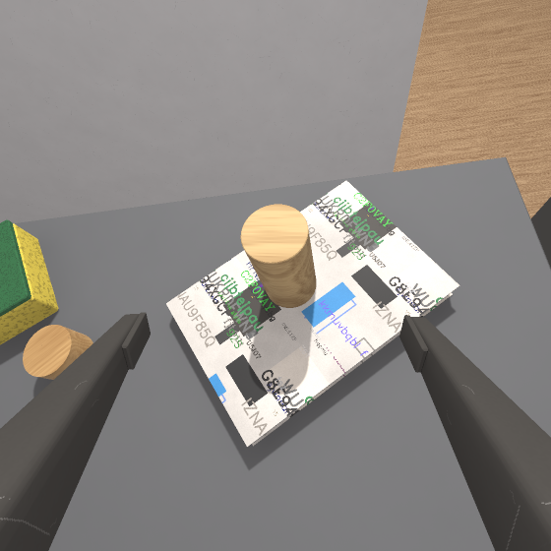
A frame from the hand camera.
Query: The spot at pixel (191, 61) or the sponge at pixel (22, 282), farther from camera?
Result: spot at pixel (191, 61)
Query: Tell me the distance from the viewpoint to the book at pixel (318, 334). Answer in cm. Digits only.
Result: 27.3
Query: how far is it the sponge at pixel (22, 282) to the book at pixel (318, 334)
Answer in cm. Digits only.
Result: 26.9
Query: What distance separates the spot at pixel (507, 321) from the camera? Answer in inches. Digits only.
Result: 10.7
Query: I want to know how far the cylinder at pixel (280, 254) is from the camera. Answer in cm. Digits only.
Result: 21.1
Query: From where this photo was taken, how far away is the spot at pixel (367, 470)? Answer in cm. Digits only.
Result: 24.7
